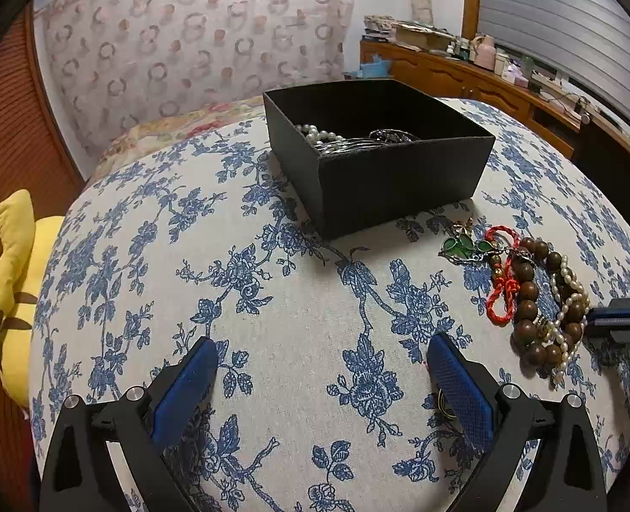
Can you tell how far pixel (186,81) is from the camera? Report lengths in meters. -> Close to 1.425 meters.
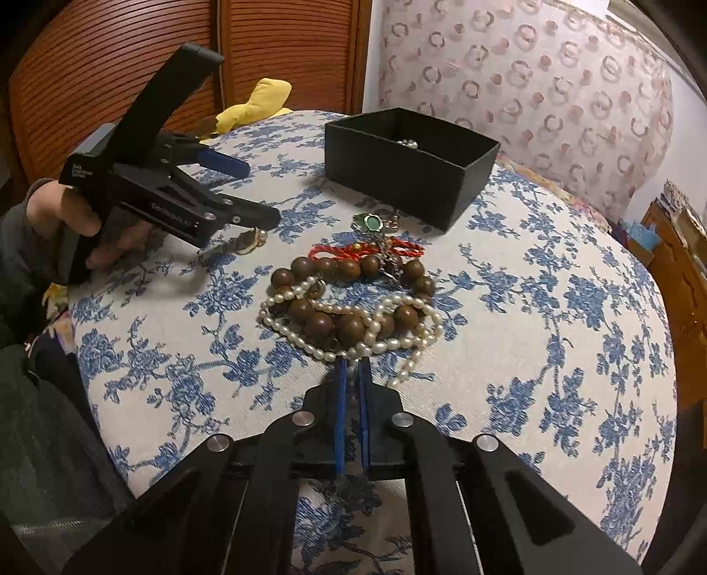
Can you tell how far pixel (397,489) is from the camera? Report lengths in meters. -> Close to 0.096 meters.
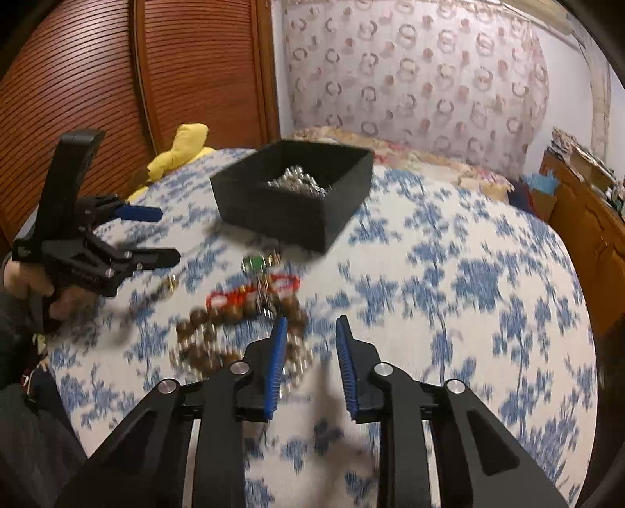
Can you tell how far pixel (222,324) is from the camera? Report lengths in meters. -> Close to 0.163 meters.
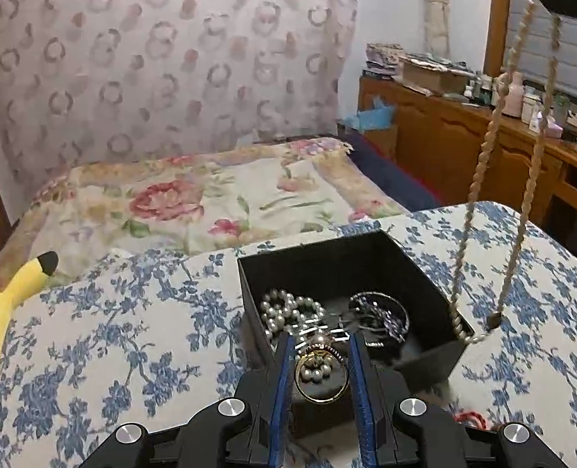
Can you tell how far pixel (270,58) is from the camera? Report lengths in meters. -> Close to 1.900 meters.
